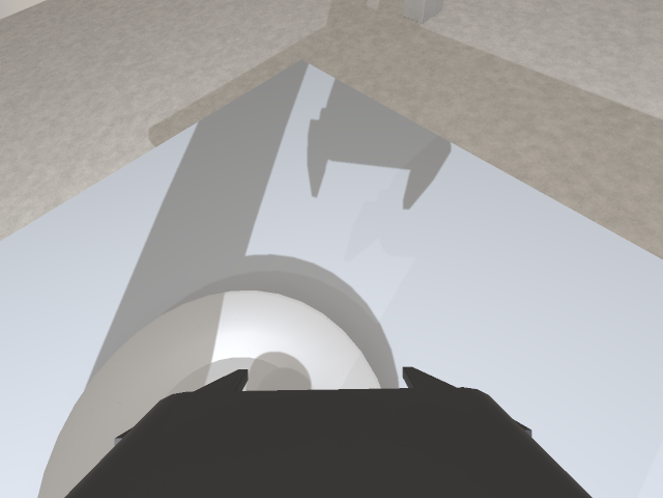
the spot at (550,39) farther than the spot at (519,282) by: 164.9 cm
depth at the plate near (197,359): 24.6 cm
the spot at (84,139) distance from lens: 188.7 cm
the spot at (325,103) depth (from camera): 39.6 cm
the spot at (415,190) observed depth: 31.3 cm
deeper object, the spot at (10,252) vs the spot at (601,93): The spot at (601,93)
